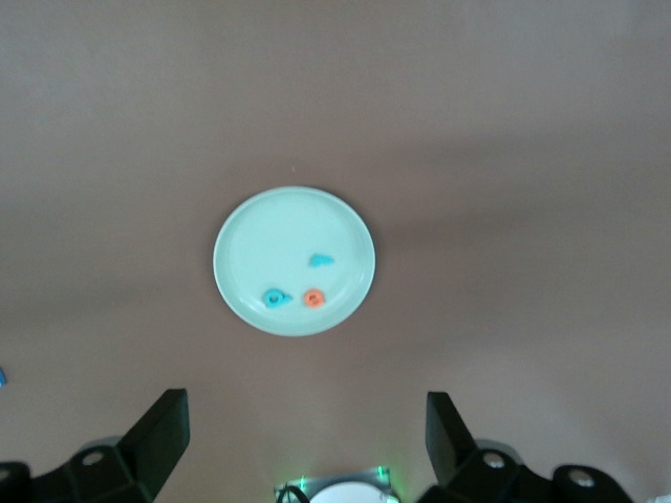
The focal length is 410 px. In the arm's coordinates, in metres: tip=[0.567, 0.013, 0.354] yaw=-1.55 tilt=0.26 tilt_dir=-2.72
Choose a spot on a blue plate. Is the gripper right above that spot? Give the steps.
Blue plate: at (295, 252)
Where the gripper would land: (296, 202)
Gap right in the picture ≈ -0.004 m
Gap up in the picture ≈ -0.066 m
Picture right, in the arm's axes = (cos(yaw), sin(yaw)) = (cos(-1.55), sin(-1.55)) = (0.021, -1.000)
Picture up, in the arm's axes = (-sin(yaw), cos(yaw)) = (1.000, 0.021)
Move = gap right × picture right + gap up × picture up = -0.004 × (0.021, -1.000) + (-0.066) × (1.000, 0.021) = (-0.066, 0.003) m
Target = tip + move = (0.567, 0.013) + (-0.066, 0.003) = (0.501, 0.016) m
Distance to move = √((-0.066)² + 0.003²) = 0.066 m
Lined up (within 0.02 m)? 0.066 ≥ 0.02, so no
